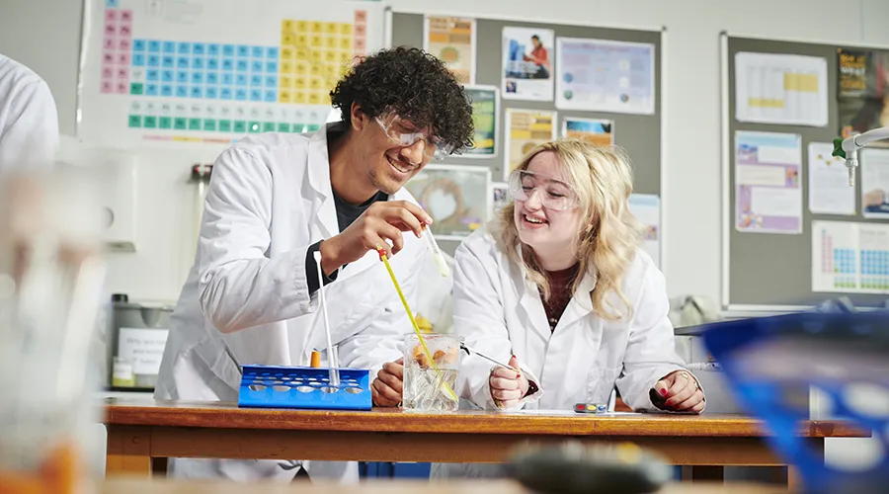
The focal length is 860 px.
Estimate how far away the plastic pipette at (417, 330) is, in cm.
156.2
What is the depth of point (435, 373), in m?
1.568
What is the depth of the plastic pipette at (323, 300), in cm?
155.5
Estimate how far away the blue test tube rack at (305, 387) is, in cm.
144.8
